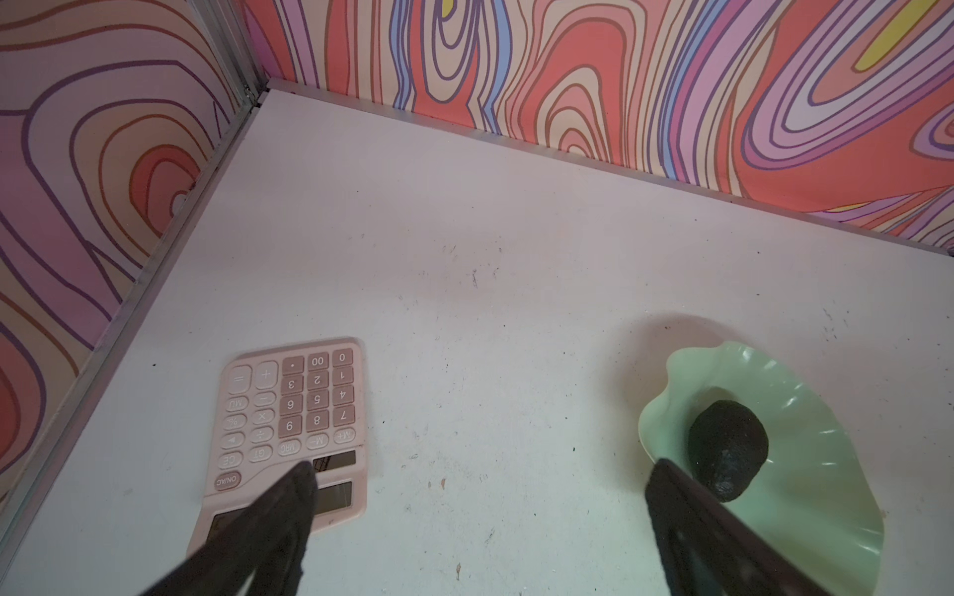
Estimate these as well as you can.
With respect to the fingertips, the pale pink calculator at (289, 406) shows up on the left side of the frame.
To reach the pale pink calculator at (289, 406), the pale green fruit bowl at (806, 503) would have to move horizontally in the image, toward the left.
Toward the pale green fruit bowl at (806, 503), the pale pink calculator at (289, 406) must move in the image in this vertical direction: down.
